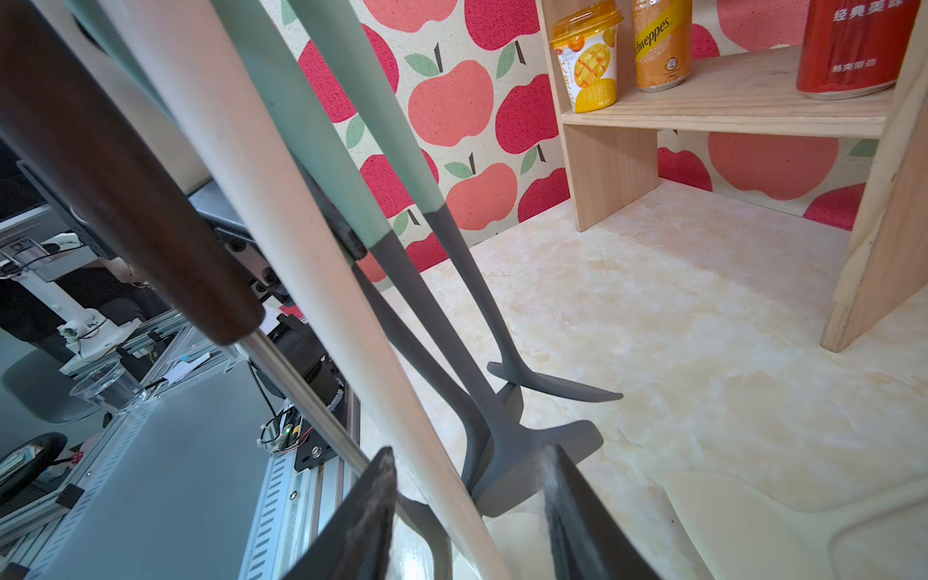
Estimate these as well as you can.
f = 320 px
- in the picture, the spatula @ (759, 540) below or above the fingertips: below
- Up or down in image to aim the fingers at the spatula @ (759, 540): down
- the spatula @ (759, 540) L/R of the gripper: right
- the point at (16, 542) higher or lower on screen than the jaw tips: lower
